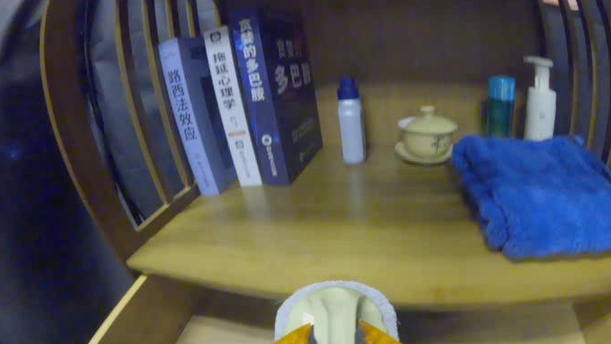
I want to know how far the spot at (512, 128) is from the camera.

The spot at (512, 128) is at a depth of 40.5 centimetres.

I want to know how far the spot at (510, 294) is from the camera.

The spot at (510, 294) is at a depth of 15.4 centimetres.

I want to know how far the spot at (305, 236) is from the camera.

The spot at (305, 236) is at a depth of 27.0 centimetres.

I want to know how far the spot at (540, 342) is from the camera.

The spot at (540, 342) is at a depth of 18.5 centimetres.

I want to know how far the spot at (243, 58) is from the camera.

The spot at (243, 58) is at a depth of 32.6 centimetres.

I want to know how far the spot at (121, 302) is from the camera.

The spot at (121, 302) is at a depth of 22.8 centimetres.

